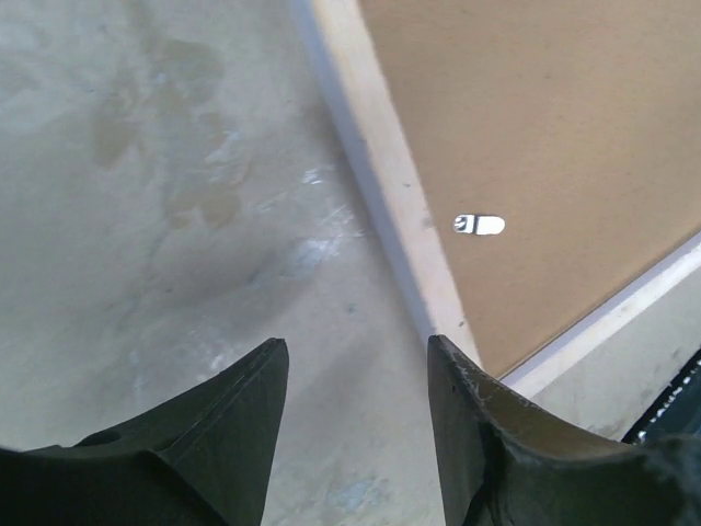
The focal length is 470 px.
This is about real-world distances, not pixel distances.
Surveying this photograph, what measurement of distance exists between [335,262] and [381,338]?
0.042 meters

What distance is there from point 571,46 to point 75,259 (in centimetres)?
20.2

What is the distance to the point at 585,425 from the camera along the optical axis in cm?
28.5

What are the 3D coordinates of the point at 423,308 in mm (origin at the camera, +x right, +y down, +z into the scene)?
(30, 19, 190)

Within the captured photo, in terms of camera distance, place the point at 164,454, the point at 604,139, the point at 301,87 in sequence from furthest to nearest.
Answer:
1. the point at 604,139
2. the point at 301,87
3. the point at 164,454

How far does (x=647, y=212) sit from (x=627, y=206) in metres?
0.019

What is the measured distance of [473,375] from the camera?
105 mm

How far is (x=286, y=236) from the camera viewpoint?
17.5 cm

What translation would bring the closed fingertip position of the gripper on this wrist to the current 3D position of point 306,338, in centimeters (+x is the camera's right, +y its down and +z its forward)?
(-2.0, 0.4, 4.2)

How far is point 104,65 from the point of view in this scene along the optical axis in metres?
0.140

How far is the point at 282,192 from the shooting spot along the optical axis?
170 millimetres

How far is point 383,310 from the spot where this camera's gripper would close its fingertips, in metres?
0.054

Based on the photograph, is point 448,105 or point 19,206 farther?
point 448,105

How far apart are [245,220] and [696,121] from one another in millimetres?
235

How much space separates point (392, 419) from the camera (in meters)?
0.219

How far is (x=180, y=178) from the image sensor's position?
0.156 metres

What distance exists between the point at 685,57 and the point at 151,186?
24.8cm

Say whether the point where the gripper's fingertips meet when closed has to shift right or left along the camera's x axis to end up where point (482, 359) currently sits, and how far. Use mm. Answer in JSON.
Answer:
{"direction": "right", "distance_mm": 60}

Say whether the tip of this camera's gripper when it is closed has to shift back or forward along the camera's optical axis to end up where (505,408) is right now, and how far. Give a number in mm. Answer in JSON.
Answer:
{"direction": "back", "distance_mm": 62}

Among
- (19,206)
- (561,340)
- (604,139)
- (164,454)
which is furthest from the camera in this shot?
(561,340)

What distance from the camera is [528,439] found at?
6.8 centimetres

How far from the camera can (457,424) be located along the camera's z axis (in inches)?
3.74

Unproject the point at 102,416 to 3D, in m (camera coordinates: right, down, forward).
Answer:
(-0.086, 0.053, 0.167)

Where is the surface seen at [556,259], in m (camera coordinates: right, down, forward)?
(0.099, -0.002, 0.220)

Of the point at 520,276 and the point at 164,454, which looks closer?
the point at 164,454

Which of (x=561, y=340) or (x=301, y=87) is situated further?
(x=561, y=340)

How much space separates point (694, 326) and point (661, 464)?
0.347 metres
